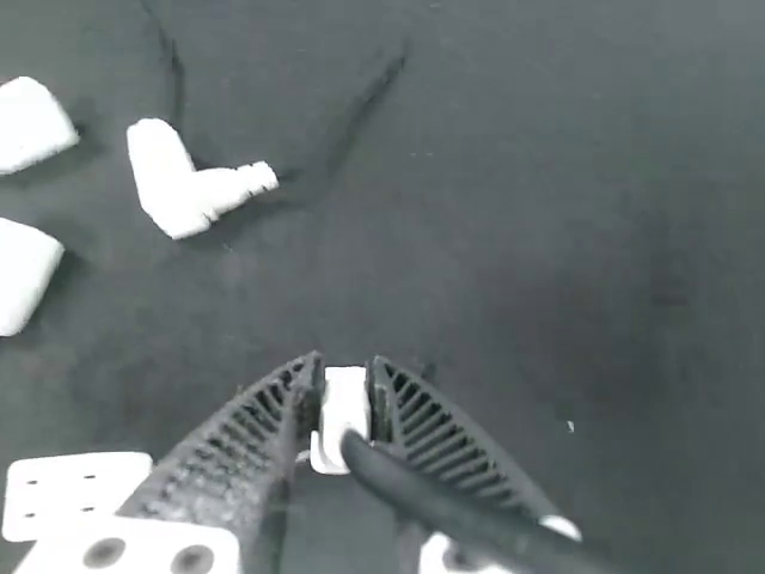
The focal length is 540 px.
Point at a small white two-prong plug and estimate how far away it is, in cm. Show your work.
Position in the image: (341, 420)
Edge pixels: (319, 420), (369, 420)
Apparent size = 369 - 319 = 50 px
Actual size ≈ 1.1 cm
Depth = focal length · actual size / apparent size = 540 · 1.1 / 50 = 11.9 cm
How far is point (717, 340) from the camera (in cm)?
23.9
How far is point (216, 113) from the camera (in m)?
0.287
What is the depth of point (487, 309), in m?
0.248
